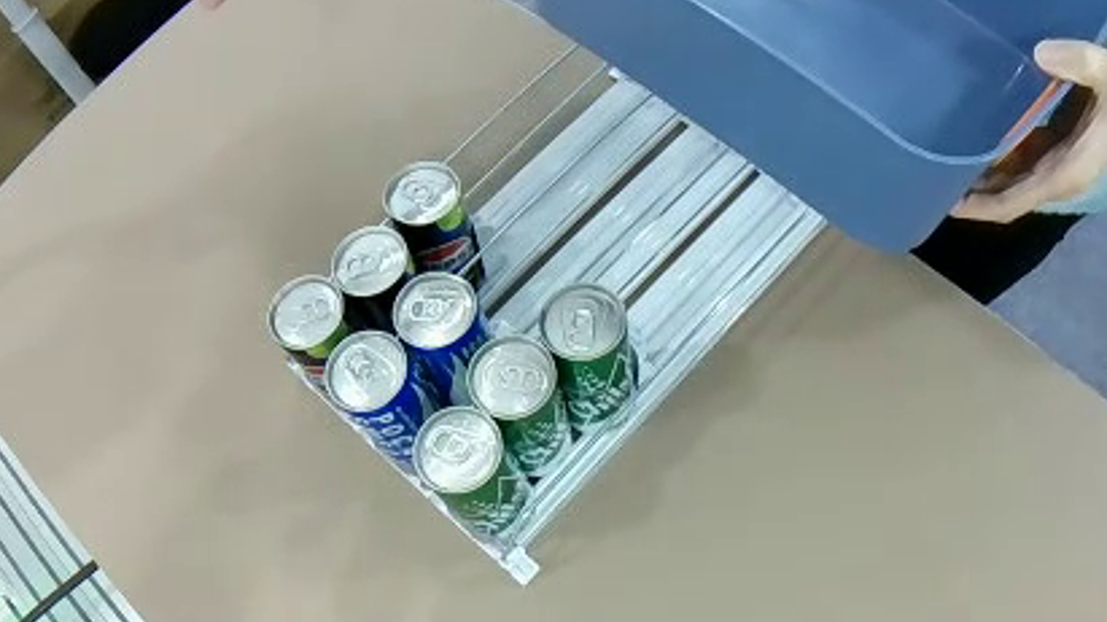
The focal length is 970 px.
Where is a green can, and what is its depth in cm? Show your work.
Location: (585, 327)
Edges: (556, 365), (628, 342)
Apparent size = sqrt((628 - 556)**2 + (365 - 342)**2) = 76 px
Physical size ~ 4.4 cm
Depth = focal length * physical size / apparent size = 970 * 4.4 / 76 = 56.2 cm
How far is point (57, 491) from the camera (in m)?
0.706
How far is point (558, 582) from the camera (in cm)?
65.6
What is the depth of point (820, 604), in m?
0.639
